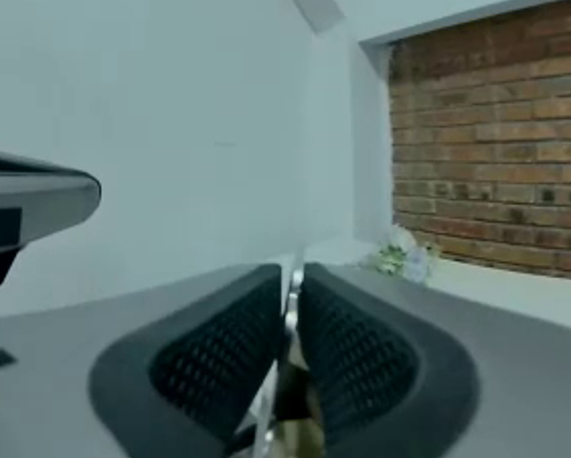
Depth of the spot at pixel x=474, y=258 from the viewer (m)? About 0.926 metres
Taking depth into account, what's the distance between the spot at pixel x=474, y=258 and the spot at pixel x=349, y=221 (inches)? About 16.5 inches
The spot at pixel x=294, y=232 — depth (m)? About 1.040 metres
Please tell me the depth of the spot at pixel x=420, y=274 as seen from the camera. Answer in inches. About 25.1 inches
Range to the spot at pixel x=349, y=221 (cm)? About 101.3 centimetres
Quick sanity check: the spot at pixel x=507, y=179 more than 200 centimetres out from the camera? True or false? False
